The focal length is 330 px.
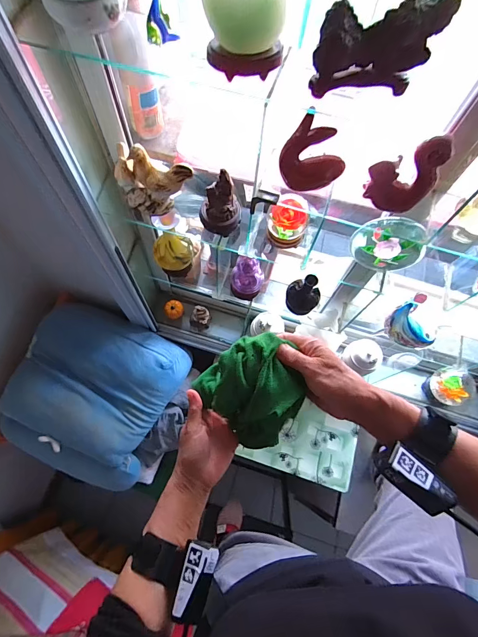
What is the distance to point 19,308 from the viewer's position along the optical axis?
41.82 inches

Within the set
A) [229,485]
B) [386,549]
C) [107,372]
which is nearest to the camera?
[386,549]

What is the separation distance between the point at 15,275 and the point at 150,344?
473 mm

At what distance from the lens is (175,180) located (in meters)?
0.568

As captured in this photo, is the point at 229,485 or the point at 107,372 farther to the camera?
the point at 229,485

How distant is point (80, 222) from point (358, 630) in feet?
2.202

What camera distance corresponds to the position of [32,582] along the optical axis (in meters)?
1.010

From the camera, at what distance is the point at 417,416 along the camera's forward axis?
33.7 cm

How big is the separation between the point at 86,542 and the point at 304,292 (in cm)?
152.1

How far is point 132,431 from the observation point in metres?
0.961

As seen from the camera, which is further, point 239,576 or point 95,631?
point 239,576

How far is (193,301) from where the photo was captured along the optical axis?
110.5cm

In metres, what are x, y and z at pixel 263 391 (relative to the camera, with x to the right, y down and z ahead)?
(0.027, 0.083, 0.371)

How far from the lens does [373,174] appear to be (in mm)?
447

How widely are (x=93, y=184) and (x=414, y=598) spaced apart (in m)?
0.725

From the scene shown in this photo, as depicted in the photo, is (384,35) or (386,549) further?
(386,549)

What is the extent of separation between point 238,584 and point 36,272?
1.040m

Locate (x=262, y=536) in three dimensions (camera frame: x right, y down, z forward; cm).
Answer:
(5.4, 49.8, 74.7)

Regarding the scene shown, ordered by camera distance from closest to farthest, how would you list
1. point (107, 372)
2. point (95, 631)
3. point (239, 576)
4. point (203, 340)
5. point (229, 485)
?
1. point (95, 631)
2. point (239, 576)
3. point (107, 372)
4. point (203, 340)
5. point (229, 485)

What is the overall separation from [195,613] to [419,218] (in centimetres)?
58.7

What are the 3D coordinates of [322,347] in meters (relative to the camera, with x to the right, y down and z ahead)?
(0.094, 0.034, 0.377)

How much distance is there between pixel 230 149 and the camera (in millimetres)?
672

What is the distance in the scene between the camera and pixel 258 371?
37.6 cm
